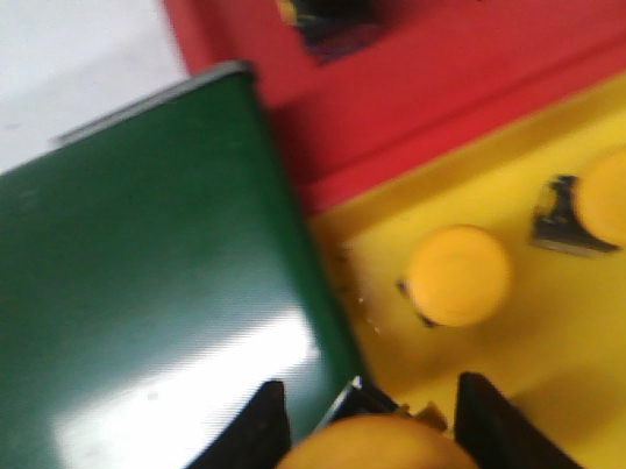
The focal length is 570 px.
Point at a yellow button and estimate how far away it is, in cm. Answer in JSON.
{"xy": [459, 274], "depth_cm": 20.9}
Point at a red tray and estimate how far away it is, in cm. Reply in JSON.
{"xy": [456, 69], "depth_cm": 29.2}
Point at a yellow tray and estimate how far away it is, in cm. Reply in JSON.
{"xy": [617, 349], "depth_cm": 27.8}
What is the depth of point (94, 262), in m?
0.22
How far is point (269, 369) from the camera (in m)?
0.22
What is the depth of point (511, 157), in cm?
28.2
